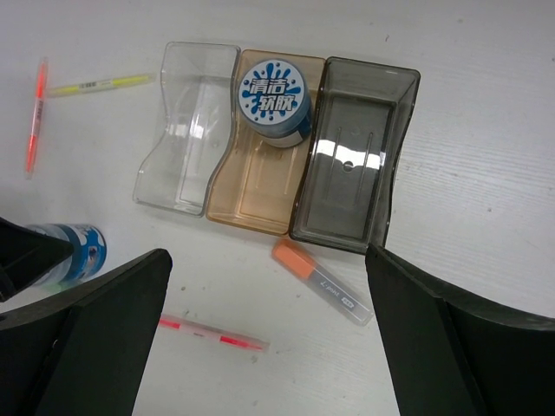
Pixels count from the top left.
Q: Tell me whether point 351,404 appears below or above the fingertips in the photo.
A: Below
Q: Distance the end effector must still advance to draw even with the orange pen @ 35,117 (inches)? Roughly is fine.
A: 11 inches
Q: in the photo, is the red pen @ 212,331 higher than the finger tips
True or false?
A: False
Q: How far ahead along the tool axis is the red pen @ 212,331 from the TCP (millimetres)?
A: 57 millimetres
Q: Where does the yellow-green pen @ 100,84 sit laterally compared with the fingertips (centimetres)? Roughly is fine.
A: 21 centimetres left
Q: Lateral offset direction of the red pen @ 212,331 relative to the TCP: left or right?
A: Left
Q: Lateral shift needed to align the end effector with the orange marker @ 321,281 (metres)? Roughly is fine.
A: 0.05 metres right
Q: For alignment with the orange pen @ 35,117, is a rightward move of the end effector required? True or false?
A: False
